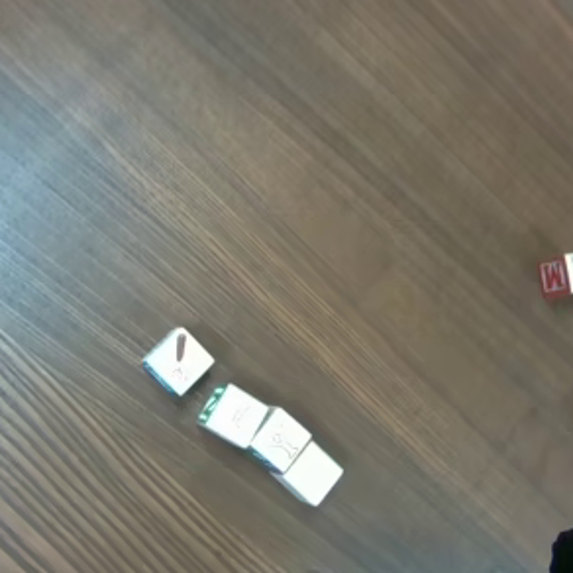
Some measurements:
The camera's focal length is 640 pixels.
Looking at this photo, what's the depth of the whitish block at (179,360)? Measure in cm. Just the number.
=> 38.2
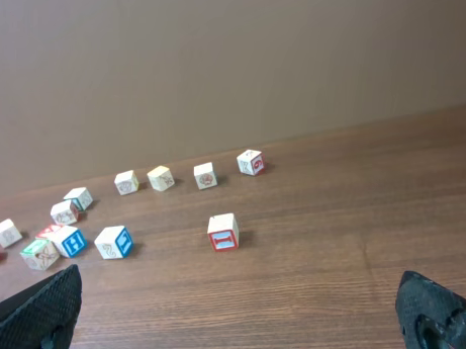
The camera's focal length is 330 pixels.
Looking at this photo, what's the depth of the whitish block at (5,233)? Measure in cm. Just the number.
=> 51.3
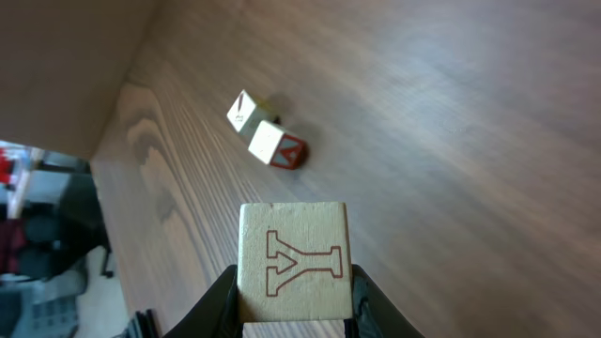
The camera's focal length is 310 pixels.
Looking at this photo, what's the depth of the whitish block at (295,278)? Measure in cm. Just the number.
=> 8.1
